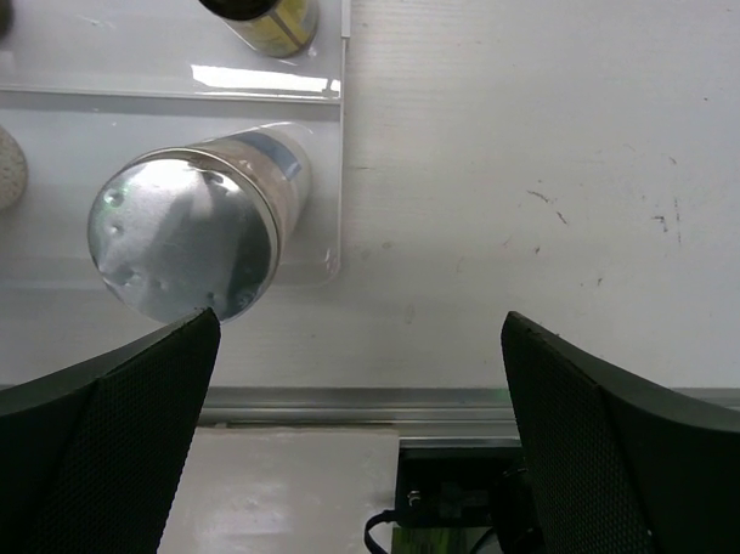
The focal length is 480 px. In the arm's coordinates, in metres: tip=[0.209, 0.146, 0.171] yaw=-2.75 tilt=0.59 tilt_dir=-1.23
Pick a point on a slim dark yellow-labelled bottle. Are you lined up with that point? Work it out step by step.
Slim dark yellow-labelled bottle: pixel (266, 6)
Spot straight below the gripper: (362, 220)
Gap right in the picture ≈ -0.033 m
Gap up in the picture ≈ 0.100 m
Picture right, in the arm's axes = (cos(yaw), sin(yaw)) = (cos(-2.75), sin(-2.75)) = (-0.924, -0.382)
Picture up, in the arm's axes = (-sin(yaw), cos(yaw)) = (0.382, -0.924)
Move = gap right × picture right + gap up × picture up = -0.033 × (-0.924, -0.382) + 0.100 × (0.382, -0.924) = (0.069, -0.080) m
New position = tip + move = (0.209, 0.146) + (0.069, -0.080) = (0.278, 0.066) m
Length of the move = √(0.069² + (-0.080)²) = 0.106 m
Lined up (within 0.02 m)? 0.106 ≥ 0.02, so no
